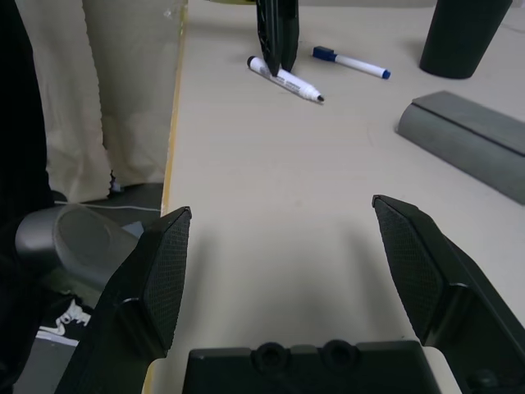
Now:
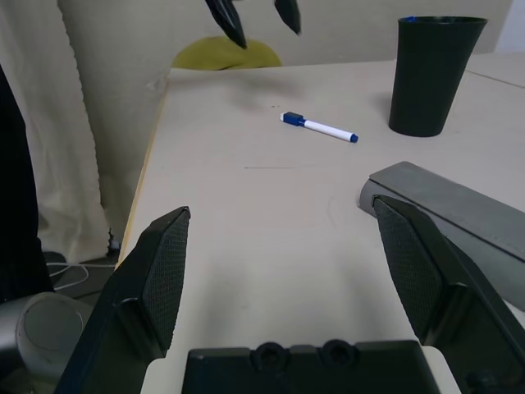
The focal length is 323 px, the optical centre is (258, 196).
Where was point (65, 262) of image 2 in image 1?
[66, 201]
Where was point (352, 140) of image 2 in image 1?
[384, 77]
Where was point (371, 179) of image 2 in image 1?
[413, 103]
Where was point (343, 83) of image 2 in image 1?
[368, 27]
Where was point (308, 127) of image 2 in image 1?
[340, 62]
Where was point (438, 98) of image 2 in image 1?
[475, 39]
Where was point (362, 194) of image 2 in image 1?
[403, 118]
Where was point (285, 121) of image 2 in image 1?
[314, 55]
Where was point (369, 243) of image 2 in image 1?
[410, 160]
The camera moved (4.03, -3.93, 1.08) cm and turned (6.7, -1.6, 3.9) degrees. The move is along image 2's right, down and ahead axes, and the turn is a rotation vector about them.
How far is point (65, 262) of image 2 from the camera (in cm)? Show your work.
Same point in image 1: (66, 201)
Lens distortion: small
With the camera's turn undone = (66, 201) rotated by (-6.7, 1.6, -3.9) degrees = (78, 251)
Parallax in x = 78 − 65 = 13 px
Pixels from centre = 78 − 258 = -180 px
Depth = (focal length × move right − pixels from centre × move ahead) ÷ parallax = (323 × 4.03 − (-180) × 1.08) ÷ 13 = (1301.69 − (-194.4)) ÷ 13 = 1496.09 ÷ 13 = 115.1 cm
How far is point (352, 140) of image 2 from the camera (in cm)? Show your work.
Same point in image 1: (384, 77)
Lens distortion: small
With the camera's turn undone = (384, 77) rotated by (-6.7, 1.6, -3.9) degrees = (383, 109)
Parallax in x = 383 − 352 = 31 px
Pixels from centre = 383 − 258 = 125 px
Depth = (focal length × move right − pixels from centre × move ahead) ÷ parallax = (323 × 4.03 − 125 × 1.08) ÷ 31 = (1301.69 − 135) ÷ 31 = 1166.69 ÷ 31 = 37.6 cm
